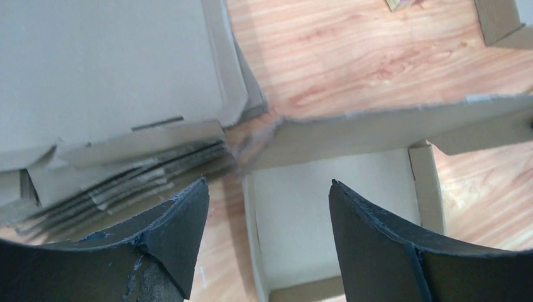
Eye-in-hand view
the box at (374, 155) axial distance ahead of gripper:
4.9 inches
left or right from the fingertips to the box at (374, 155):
right
